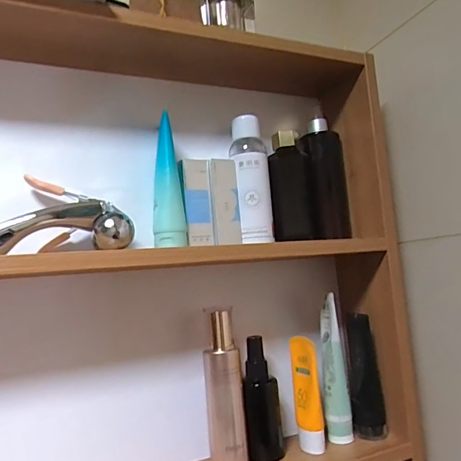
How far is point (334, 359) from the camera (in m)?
0.494
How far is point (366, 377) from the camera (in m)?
0.503
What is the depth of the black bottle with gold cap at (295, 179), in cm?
53.5
